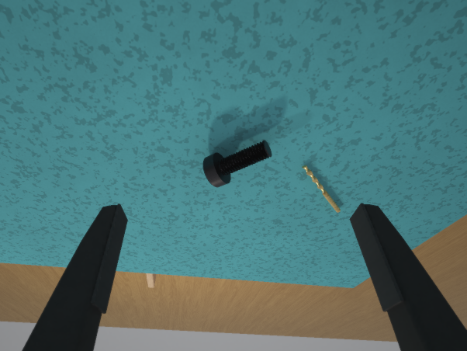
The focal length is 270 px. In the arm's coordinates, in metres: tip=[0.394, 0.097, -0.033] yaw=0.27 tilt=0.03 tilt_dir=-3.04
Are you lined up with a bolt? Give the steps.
Bolt: pixel (233, 163)
Where the gripper would land: (236, 128)
Gap right in the picture ≈ -0.001 m
Gap up in the picture ≈ -0.013 m
Picture right, in the arm's axes = (cos(yaw), sin(yaw)) = (cos(0.27), sin(0.27)) = (0.964, 0.267)
Picture up, in the arm's axes = (-sin(yaw), cos(yaw)) = (-0.267, 0.964)
Move = gap right · picture right + gap up · picture up = -0.001 · (0.964, 0.267) + (-0.013) · (-0.267, 0.964) = (0.003, -0.013) m
Goal = tip + move = (0.394, 0.097) + (0.003, -0.013) = (0.397, 0.084) m
Distance to move = √(0.003² + (-0.013)²) = 0.013 m
Lined up (within 0.02 m)? 0.013 < 0.02, so yes
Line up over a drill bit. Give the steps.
Drill bit: pixel (322, 189)
Where the gripper would land: (236, 128)
Gap right in the picture ≈ 0.060 m
Gap up in the picture ≈ -0.047 m
Picture right, in the arm's axes = (cos(yaw), sin(yaw)) = (cos(0.27), sin(0.27)) = (0.964, 0.267)
Picture up, in the arm's axes = (-sin(yaw), cos(yaw)) = (-0.267, 0.964)
Move = gap right · picture right + gap up · picture up = 0.060 · (0.964, 0.267) + (-0.047) · (-0.267, 0.964) = (0.070, -0.029) m
Goal = tip + move = (0.394, 0.097) + (0.070, -0.029) = (0.464, 0.068) m
Distance to move = √(0.070² + (-0.029)²) = 0.076 m
Lined up to begin with (within 0.02 m)? 0.076 ≥ 0.02, so no
